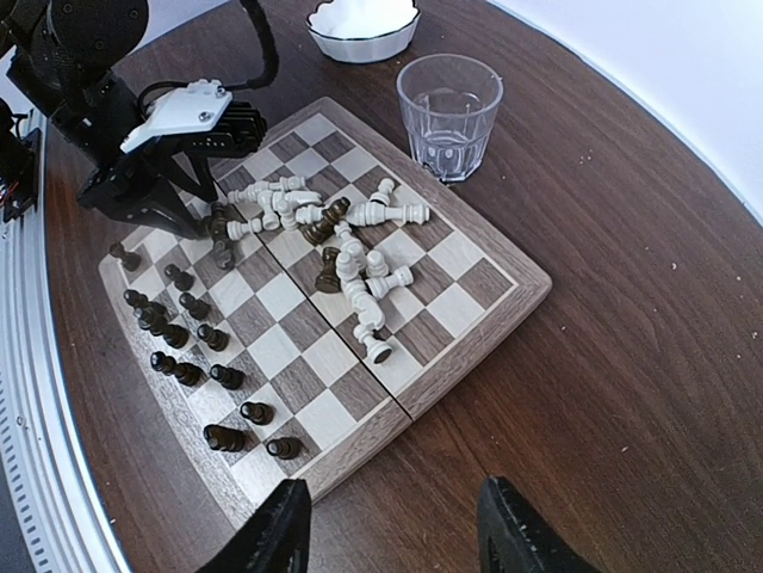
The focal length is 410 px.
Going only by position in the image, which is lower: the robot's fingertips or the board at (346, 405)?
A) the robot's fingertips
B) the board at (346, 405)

A

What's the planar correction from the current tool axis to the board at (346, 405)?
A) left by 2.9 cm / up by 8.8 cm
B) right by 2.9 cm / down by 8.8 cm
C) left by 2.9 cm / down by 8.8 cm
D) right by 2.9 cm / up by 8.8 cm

C

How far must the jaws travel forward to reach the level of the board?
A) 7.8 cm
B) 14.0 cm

B

